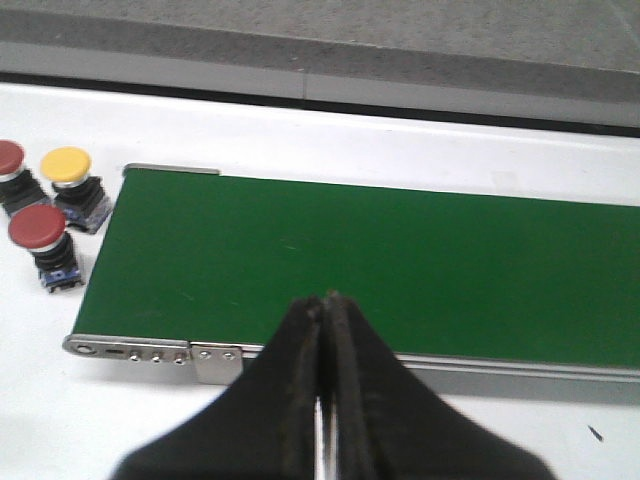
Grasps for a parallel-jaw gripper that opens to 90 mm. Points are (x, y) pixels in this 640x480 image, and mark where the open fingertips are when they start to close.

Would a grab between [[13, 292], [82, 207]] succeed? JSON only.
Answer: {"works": true}

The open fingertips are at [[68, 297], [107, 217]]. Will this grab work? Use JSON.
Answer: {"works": false, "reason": "slips"}

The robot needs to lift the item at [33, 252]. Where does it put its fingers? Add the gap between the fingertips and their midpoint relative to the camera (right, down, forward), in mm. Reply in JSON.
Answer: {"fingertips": [[9, 267], [88, 228]], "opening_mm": 60, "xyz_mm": [-209, 23, 382]}

